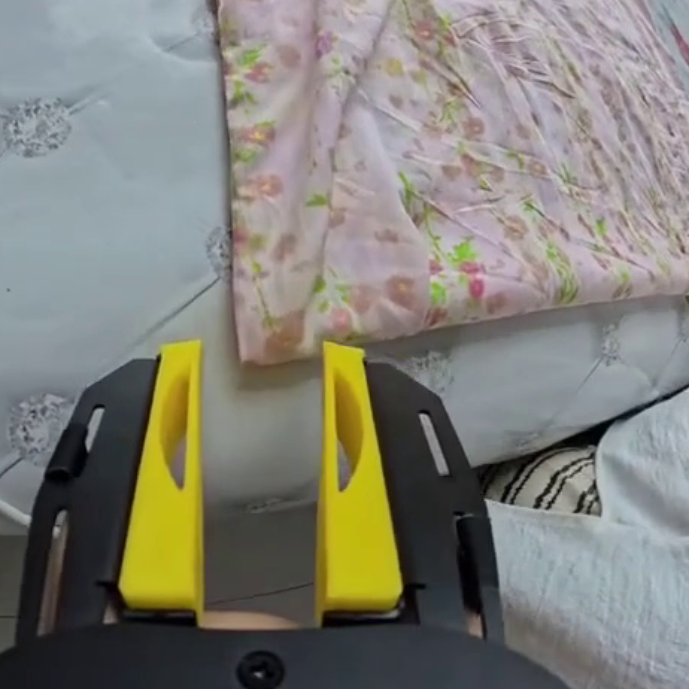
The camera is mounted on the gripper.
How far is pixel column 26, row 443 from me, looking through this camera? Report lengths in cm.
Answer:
13.5 centimetres.
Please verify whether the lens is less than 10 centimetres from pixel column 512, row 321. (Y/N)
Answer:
N.
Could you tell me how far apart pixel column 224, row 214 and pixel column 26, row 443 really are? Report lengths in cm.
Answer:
13.1 centimetres.
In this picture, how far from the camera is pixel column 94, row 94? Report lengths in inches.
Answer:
5.9 inches.
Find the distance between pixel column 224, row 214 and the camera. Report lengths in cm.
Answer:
17.6 centimetres.
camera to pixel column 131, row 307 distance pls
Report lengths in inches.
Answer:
6.1 inches.
